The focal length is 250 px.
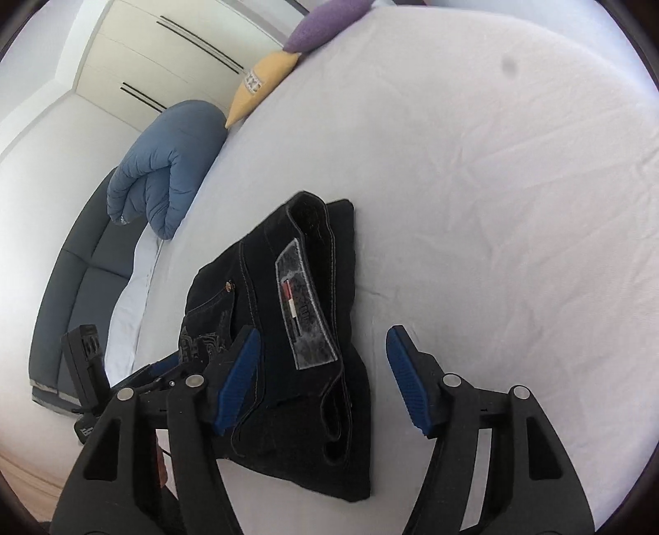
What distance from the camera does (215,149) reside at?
3.652ft

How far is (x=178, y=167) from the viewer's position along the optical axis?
93.5 centimetres

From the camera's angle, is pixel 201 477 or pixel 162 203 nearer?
pixel 201 477

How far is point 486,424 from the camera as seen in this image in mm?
68

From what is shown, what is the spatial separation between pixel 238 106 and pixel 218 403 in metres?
1.376

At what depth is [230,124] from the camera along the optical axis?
1.088 m

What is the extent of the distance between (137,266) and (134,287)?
162 millimetres

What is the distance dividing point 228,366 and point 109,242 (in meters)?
1.950

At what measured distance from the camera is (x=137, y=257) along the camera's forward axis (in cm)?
123.6

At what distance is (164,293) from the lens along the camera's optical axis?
786 millimetres

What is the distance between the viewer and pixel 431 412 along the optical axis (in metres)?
0.070

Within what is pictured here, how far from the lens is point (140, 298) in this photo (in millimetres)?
1061

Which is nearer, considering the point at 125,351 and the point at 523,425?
the point at 523,425

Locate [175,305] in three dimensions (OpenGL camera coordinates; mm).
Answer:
(-441, -90, -647)

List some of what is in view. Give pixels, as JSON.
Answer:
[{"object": "waistband", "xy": [326, 254]}]

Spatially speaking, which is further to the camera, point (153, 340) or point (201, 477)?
point (153, 340)

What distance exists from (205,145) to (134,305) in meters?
0.883

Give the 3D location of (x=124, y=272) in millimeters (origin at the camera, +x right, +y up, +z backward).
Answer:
(-1400, 14, -1354)
